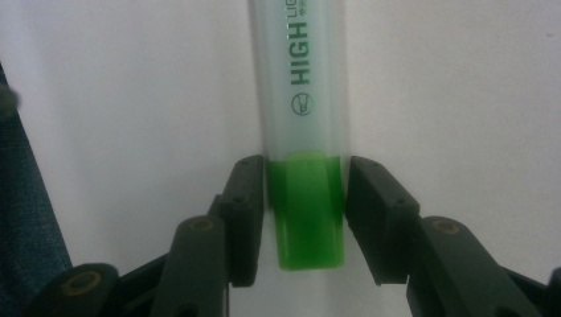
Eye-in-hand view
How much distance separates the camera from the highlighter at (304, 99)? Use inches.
3.2 inches
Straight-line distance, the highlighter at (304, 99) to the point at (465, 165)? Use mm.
77 millimeters
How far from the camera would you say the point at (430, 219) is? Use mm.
67 millimeters
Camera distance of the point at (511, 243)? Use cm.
12.0 centimeters
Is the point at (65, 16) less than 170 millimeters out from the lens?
yes
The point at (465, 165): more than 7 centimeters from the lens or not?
yes
